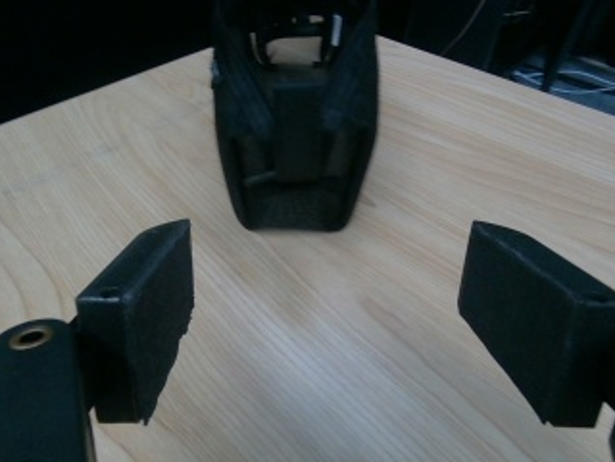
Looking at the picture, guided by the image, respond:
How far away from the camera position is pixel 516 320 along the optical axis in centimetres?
8.6

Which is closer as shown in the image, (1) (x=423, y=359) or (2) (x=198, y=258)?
(1) (x=423, y=359)

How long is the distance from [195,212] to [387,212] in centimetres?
10.4

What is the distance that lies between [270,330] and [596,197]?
0.654ft

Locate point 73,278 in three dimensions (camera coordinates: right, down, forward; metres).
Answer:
(-0.109, 0.022, 0.190)

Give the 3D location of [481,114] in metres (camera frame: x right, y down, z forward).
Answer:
(0.123, -0.083, 0.303)

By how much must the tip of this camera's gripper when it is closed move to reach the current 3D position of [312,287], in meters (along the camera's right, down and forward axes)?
(-0.001, 0.019, 0.078)

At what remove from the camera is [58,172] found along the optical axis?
0.244 metres

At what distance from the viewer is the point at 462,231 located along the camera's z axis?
0.219 meters

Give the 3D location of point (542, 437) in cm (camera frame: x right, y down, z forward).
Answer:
(8.2, 7.2, 14.9)

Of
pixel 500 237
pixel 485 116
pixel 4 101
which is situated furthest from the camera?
pixel 4 101

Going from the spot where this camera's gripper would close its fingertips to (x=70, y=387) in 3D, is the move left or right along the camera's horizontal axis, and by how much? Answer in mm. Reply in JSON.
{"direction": "left", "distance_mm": 33}

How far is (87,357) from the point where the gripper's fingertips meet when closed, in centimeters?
6.3

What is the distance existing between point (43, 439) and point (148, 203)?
0.643 feet

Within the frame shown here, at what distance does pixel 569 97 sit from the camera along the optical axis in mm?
1543

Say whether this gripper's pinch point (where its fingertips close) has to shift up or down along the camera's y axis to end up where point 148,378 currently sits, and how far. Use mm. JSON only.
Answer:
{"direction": "down", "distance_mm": 20}

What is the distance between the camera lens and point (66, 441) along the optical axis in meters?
0.044

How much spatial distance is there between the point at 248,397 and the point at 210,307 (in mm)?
44

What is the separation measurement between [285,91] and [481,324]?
0.334ft

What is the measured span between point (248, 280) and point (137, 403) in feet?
0.407

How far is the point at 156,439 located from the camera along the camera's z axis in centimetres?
14.2

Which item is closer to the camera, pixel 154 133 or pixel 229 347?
pixel 229 347

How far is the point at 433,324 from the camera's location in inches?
7.06

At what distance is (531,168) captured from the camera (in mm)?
259

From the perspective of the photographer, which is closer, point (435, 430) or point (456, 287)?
point (435, 430)

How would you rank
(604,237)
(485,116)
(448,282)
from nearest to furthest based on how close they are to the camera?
(448,282) → (604,237) → (485,116)

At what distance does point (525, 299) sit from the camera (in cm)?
8.3
